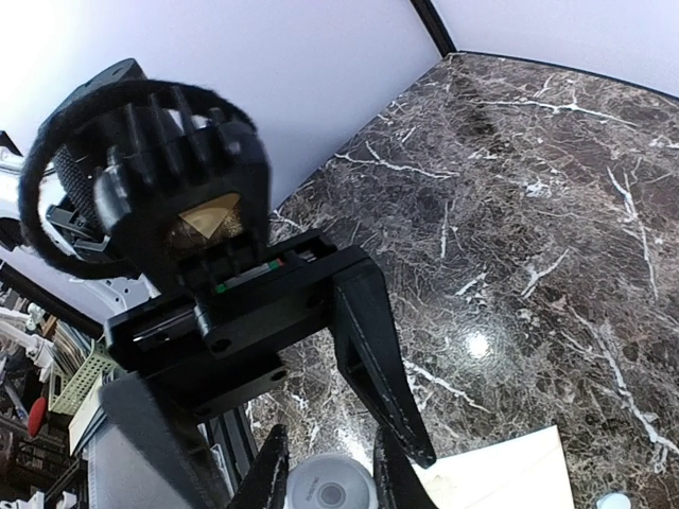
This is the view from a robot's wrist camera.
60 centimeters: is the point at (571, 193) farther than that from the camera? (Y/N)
N

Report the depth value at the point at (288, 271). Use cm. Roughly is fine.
The z-distance from the camera to the point at (288, 271) is 14 centimeters.

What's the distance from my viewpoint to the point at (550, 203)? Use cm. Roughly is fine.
The point at (550, 203) appears at a camera distance of 35 centimeters.

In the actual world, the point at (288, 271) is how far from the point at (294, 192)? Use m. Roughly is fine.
The real-world distance between the point at (288, 271) and the point at (294, 192) is approximately 0.58 meters.

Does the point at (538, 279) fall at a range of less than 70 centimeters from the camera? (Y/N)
Y

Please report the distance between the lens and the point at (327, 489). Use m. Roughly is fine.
The camera is separated from the point at (327, 489) by 0.08 meters.

